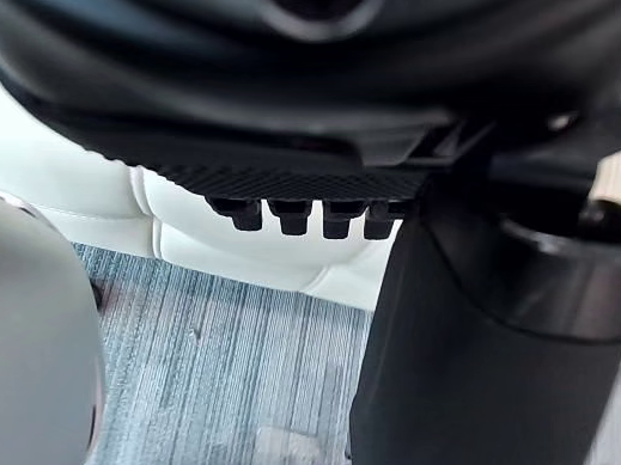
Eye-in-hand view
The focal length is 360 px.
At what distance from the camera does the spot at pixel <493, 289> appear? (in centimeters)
4.7
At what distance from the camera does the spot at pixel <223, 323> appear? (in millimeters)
601
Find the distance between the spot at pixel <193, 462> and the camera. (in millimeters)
532
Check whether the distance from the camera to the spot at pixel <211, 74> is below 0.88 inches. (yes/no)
no
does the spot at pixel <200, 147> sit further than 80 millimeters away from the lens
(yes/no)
no
